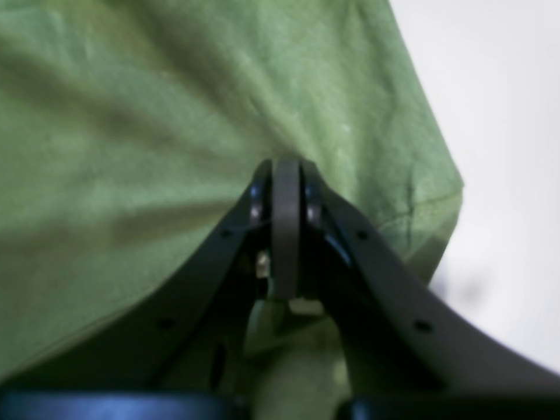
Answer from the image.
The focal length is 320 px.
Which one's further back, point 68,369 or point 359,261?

point 359,261

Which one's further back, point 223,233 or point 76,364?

point 223,233

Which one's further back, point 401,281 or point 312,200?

point 312,200

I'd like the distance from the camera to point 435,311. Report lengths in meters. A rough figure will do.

0.06

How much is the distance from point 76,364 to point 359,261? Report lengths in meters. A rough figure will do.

0.05

